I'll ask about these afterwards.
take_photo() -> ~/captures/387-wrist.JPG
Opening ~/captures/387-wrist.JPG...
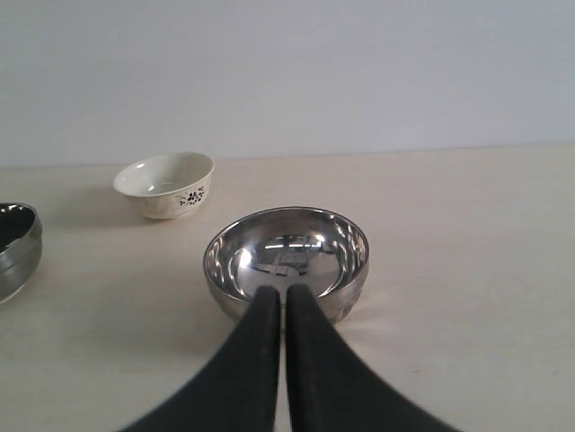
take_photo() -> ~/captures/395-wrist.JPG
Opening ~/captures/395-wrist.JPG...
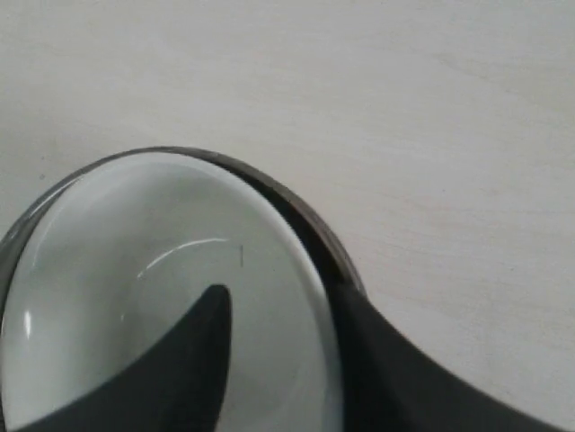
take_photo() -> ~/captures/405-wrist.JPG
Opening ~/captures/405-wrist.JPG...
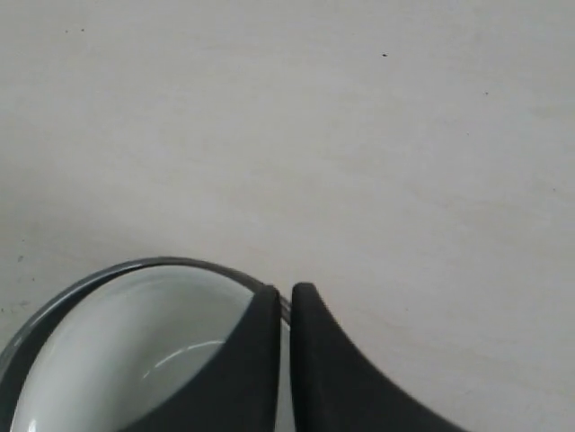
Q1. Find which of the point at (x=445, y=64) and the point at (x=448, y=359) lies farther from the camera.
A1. The point at (x=445, y=64).

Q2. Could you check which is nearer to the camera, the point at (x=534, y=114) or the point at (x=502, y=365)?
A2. The point at (x=502, y=365).

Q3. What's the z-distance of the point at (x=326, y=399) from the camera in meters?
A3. About 0.07 metres.

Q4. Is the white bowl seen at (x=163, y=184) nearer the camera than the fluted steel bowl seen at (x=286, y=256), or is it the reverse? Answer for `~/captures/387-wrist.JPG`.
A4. The fluted steel bowl.

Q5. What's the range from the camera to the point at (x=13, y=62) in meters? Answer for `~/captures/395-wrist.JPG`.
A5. About 0.30 metres.

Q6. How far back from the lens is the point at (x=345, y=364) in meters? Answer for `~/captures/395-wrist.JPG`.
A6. About 0.10 metres.

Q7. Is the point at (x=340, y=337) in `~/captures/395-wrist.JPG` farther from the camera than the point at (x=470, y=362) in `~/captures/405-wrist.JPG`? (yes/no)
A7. No.

